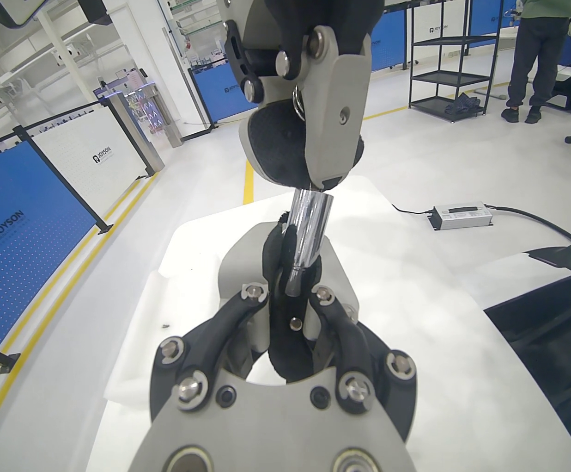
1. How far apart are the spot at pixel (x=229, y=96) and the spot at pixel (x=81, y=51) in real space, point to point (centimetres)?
303
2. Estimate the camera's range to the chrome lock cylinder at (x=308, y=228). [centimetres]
11
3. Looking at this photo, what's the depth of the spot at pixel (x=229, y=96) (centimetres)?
446
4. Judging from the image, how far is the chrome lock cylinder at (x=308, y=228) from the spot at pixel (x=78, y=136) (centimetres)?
337
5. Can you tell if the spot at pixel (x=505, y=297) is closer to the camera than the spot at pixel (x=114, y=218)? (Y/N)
Y.
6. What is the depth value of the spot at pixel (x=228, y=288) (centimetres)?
9
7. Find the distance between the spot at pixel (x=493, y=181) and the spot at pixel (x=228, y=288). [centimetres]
197
